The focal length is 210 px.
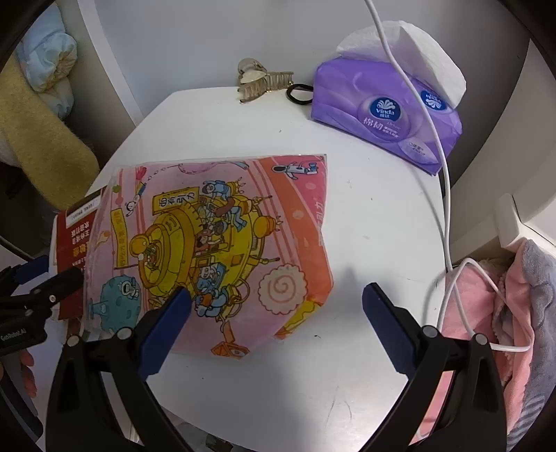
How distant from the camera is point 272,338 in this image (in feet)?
0.38

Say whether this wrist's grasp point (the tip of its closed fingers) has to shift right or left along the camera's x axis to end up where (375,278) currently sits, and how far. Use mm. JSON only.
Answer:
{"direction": "right", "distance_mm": 64}

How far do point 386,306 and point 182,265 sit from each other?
117mm

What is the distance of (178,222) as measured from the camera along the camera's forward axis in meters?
0.14

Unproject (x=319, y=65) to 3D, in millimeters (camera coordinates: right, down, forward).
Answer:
(54, -206, 206)

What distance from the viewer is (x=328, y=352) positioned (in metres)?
0.11

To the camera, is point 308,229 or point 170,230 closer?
point 308,229

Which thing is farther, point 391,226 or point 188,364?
point 391,226

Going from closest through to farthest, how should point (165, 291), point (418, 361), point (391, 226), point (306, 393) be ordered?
point (418, 361)
point (306, 393)
point (165, 291)
point (391, 226)

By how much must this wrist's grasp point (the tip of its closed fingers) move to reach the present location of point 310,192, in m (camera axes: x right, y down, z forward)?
(0.021, -0.060, 0.004)

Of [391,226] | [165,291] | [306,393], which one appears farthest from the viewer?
[391,226]

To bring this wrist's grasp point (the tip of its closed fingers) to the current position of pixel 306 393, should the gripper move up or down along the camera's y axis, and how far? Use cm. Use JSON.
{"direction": "down", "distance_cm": 6.0}

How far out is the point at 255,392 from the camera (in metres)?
0.10

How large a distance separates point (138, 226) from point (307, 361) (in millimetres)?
154

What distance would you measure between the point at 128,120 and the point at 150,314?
426 mm

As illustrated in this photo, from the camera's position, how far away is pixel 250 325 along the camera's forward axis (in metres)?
0.10

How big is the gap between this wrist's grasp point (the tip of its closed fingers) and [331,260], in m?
0.04

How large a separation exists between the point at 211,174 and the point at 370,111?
0.14 meters

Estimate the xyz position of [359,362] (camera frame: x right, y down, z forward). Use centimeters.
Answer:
(5.0, 8.0, 10.4)

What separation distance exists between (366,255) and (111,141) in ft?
1.90

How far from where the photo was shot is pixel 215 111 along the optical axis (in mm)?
224

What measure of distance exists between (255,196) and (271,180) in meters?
0.02

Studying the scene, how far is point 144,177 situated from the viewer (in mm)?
162

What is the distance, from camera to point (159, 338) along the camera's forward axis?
2.73 inches

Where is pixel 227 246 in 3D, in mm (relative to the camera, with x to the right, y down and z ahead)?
(-29, 10, 124)

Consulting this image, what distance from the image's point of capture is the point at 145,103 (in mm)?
305

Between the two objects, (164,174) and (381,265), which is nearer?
(381,265)
